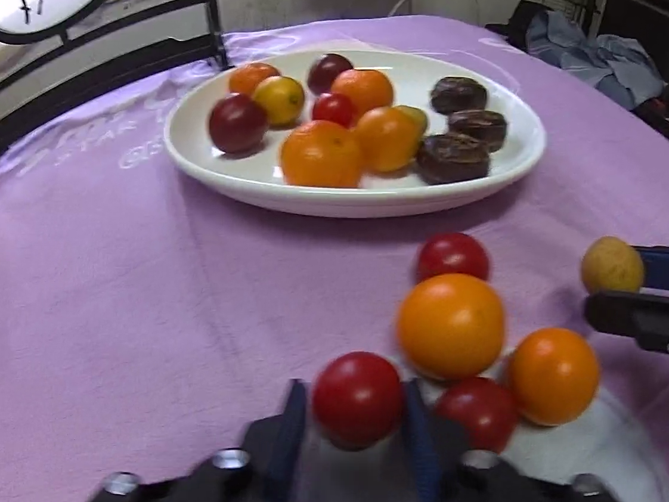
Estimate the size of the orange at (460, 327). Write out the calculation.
Actual size ≈ 3.7 cm
Edge pixels: (396, 327), (504, 327)
Apparent size = 504 − 396 = 108 px
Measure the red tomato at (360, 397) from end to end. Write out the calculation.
Actual size ≈ 2.8 cm
Edge pixels: (319, 423), (398, 375)
Apparent size = √((398 − 319)² + (423 − 375)²) = 92 px
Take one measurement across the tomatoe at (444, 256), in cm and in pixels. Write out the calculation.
Actual size ≈ 2.9 cm
Edge pixels: (418, 257), (488, 255)
Apparent size = √((488 − 418)² + (257 − 255)²) = 70 px
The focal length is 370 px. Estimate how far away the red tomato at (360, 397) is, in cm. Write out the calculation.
Distance from the camera = focal length × actual size ÷ apparent size = 370 × 2.8 ÷ 92 = 11.3 cm
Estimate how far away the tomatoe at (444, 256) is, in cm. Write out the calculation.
Distance from the camera = focal length × actual size ÷ apparent size = 370 × 2.9 ÷ 70 = 15.3 cm
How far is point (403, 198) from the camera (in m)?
0.144
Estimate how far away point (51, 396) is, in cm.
12.0
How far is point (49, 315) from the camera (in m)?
0.145
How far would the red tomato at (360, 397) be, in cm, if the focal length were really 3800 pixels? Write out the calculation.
Distance from the camera = focal length × actual size ÷ apparent size = 3800 × 2.8 ÷ 92 = 115.7 cm
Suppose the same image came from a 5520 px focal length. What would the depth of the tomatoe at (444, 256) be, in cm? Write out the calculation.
Distance from the camera = focal length × actual size ÷ apparent size = 5520 × 2.9 ÷ 70 = 228.7 cm
